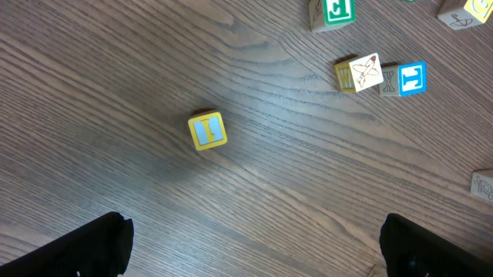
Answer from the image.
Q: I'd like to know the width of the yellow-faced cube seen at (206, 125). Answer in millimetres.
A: 29 mm
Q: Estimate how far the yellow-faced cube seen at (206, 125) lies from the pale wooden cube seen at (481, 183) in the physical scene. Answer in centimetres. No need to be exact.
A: 34 cm
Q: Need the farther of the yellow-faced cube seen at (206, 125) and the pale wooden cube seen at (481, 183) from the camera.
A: The pale wooden cube
